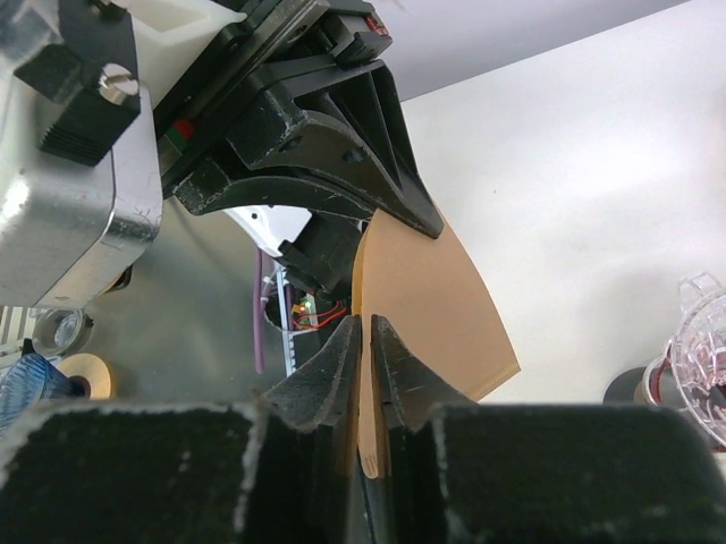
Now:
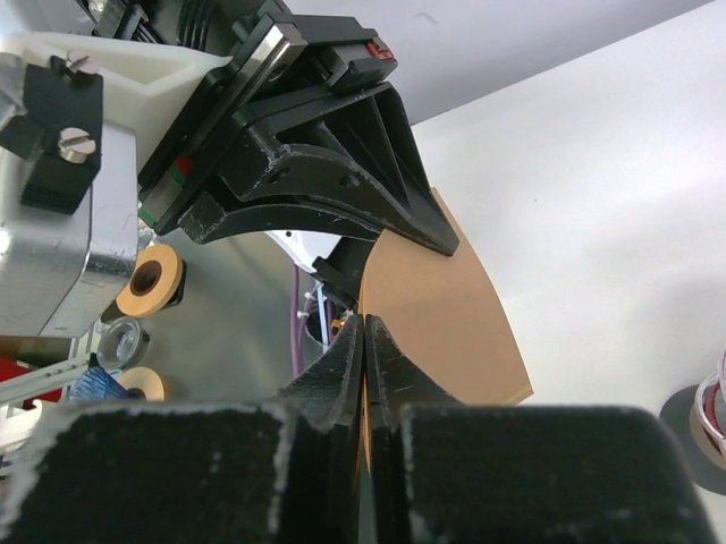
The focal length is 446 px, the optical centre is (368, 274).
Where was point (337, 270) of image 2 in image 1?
[303, 254]
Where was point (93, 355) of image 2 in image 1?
[28, 341]
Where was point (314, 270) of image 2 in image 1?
[280, 254]
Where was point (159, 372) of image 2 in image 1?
[104, 358]
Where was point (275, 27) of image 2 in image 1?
out of view
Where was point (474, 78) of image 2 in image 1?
[437, 68]
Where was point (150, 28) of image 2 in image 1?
out of view
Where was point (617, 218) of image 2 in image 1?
[570, 211]
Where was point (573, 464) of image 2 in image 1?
on the gripper
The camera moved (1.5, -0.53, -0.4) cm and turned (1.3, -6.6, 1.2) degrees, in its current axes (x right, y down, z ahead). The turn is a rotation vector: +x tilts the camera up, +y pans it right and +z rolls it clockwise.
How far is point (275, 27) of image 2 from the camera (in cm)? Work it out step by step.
In image 1: out of view, so can't triangulate
Depth ~ 11.1 cm
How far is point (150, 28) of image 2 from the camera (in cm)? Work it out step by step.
In image 1: out of view, so can't triangulate
Depth ~ 13.6 cm
